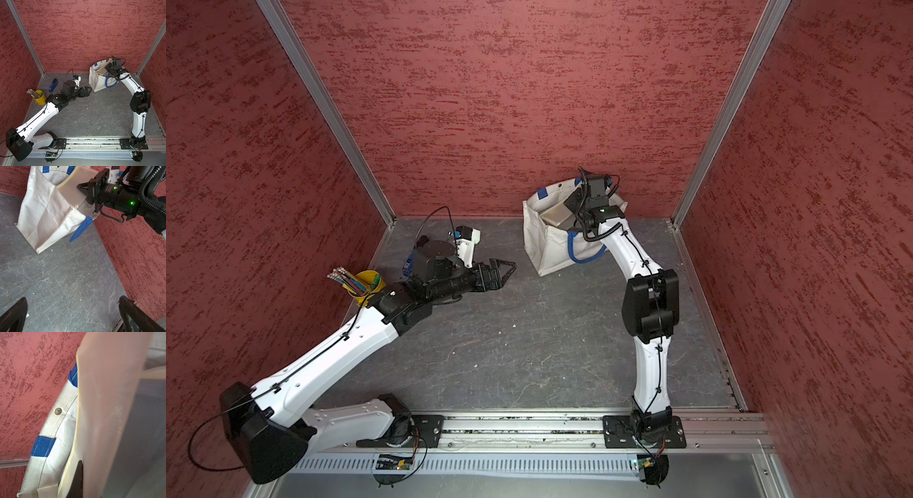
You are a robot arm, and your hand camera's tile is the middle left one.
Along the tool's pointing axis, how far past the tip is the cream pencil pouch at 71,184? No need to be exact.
14 in

